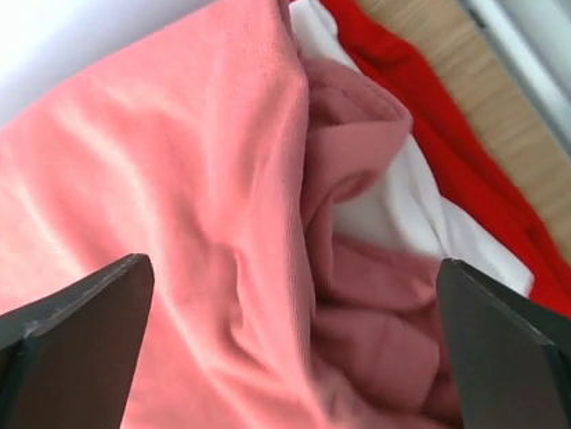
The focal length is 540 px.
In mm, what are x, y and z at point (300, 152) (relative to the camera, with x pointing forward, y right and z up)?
(177, 5, 20)

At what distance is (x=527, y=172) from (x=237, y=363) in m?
0.143

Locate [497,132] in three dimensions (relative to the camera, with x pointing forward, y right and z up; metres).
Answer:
(0.231, 0.092, 0.036)

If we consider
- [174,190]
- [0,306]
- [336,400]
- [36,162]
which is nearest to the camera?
[336,400]

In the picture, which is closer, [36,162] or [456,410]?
[456,410]

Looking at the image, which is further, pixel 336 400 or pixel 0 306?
pixel 0 306

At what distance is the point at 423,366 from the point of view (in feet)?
0.606

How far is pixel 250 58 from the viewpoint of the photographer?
0.180 meters

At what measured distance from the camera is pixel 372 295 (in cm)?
19.5

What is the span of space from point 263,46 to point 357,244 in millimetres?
82

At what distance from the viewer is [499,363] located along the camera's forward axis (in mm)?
104

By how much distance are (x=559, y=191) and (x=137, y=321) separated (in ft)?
0.574

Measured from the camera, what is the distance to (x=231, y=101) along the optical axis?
18.5cm

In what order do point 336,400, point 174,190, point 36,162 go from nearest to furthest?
point 336,400
point 174,190
point 36,162

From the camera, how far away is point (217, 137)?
0.190m

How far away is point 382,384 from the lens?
18.1 cm

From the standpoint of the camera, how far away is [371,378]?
0.181m

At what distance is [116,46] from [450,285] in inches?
7.86

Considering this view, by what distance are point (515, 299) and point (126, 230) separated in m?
0.153

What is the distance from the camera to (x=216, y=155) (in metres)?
0.192

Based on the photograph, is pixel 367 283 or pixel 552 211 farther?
pixel 552 211

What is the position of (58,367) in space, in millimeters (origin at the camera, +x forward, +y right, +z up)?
(97, -40, -27)

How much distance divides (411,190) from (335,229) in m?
0.033
